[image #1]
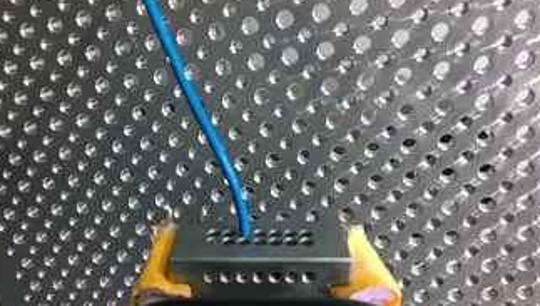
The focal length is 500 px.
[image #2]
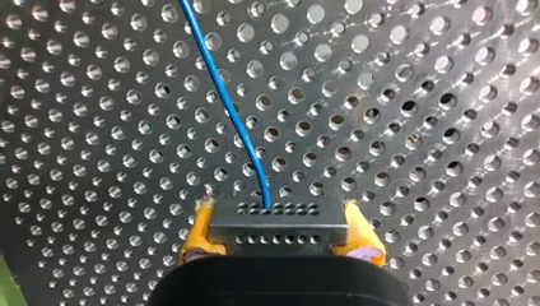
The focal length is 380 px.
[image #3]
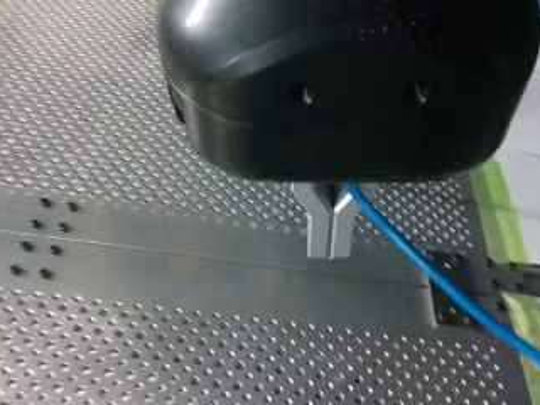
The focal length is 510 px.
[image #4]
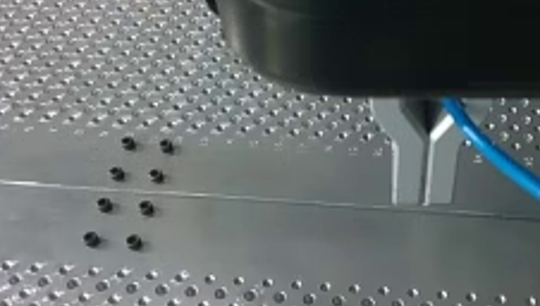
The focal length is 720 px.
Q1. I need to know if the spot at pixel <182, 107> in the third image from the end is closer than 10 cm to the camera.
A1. nope

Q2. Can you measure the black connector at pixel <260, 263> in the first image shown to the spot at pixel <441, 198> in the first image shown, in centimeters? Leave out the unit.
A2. 21.8

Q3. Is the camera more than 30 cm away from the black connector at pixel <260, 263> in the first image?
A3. nope

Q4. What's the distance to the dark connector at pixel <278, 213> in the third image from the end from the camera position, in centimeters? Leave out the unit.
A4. 11.6

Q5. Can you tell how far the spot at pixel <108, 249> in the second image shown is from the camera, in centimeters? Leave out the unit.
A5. 29.1

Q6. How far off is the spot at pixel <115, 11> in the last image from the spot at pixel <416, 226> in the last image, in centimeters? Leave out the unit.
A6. 36.3

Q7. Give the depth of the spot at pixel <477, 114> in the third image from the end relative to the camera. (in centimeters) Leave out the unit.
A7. 21.0

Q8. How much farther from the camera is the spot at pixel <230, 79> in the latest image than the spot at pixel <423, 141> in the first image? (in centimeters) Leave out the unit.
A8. 34.5

